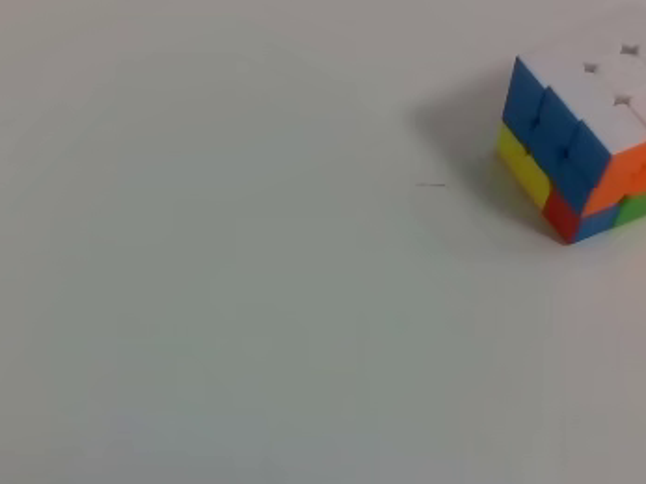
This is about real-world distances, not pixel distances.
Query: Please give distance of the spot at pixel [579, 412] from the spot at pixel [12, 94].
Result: About 0.267 m
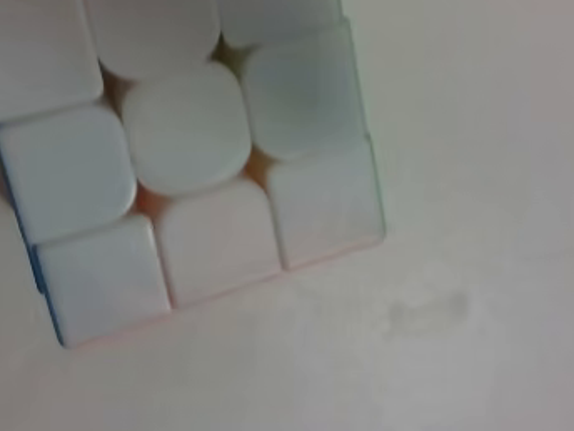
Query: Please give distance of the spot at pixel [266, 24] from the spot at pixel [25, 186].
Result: About 0.042 m
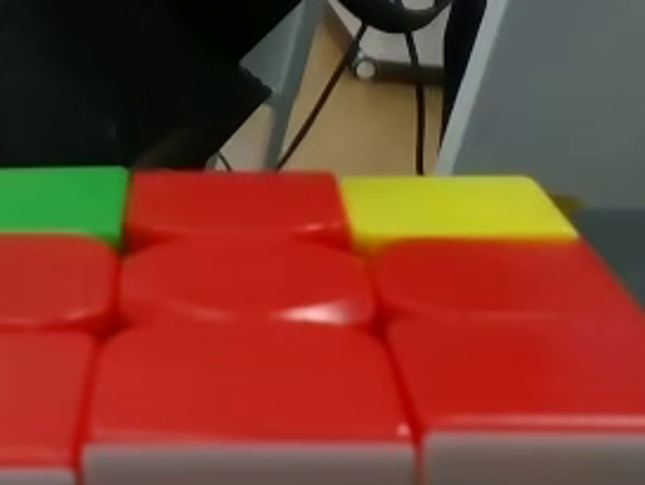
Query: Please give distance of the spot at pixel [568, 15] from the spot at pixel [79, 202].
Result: About 0.638 m
